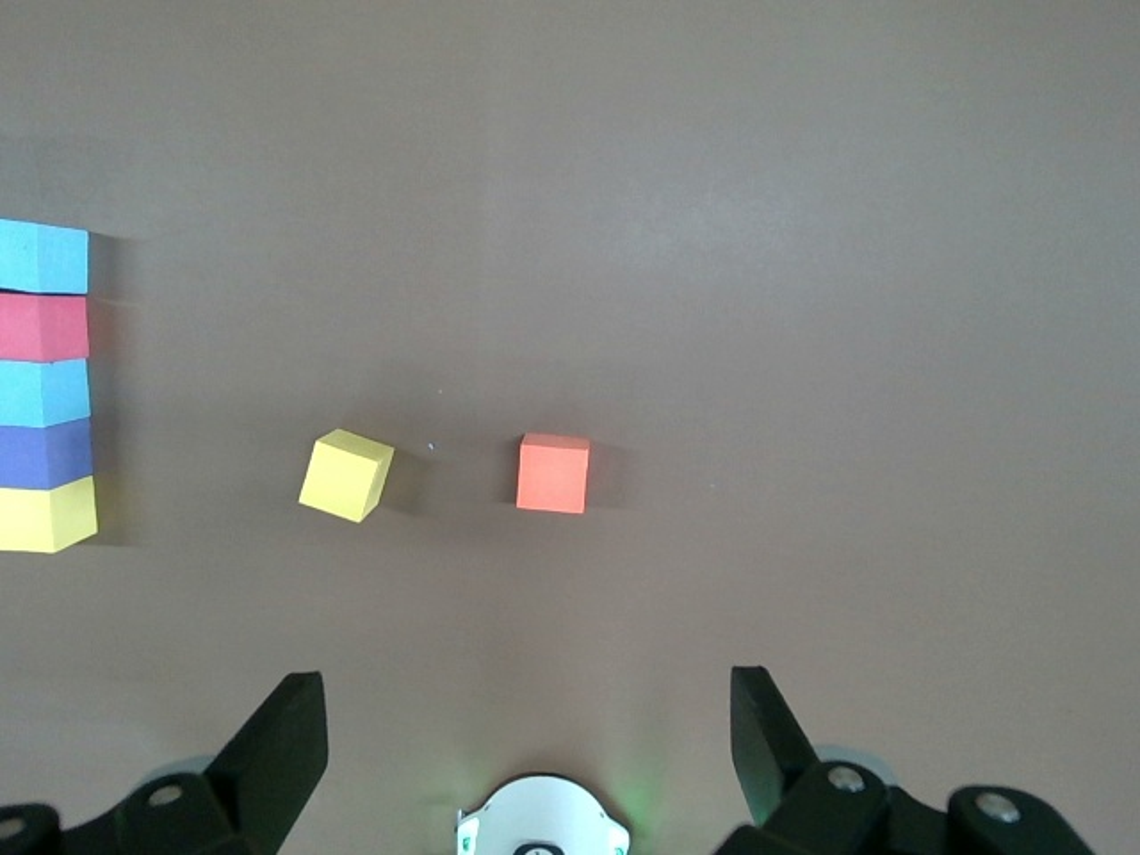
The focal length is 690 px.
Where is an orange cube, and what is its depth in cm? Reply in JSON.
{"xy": [553, 462], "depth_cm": 62.3}
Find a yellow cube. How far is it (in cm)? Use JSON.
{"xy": [350, 464], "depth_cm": 62.5}
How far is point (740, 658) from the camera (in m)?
0.720
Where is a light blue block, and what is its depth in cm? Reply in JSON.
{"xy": [41, 392], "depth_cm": 62.0}
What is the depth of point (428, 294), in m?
0.654
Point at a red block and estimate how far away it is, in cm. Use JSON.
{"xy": [41, 328], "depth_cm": 61.4}
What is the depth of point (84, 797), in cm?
76.5
